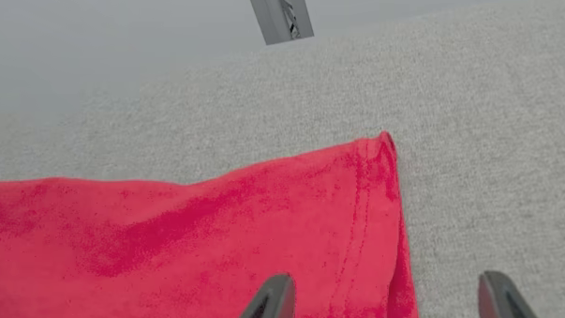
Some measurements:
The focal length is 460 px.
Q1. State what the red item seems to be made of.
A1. It seems to be made of soft fabric.

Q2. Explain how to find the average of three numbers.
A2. Add the three numbers together and divide the total by three.

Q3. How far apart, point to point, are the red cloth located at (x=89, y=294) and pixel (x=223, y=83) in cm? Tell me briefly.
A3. Straight line: 16.9 centimeters.

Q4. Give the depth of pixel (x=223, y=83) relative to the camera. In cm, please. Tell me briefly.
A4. Close to 30.8 centimeters.

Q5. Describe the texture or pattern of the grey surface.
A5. It has a fine, speckled texture.

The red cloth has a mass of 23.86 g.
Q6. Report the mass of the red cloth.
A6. 23.86 g

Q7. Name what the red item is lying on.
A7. A grey, speckled surface

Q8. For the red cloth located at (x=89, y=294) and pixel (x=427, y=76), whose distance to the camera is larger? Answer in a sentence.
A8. Pixel (x=427, y=76) is the more distant one.

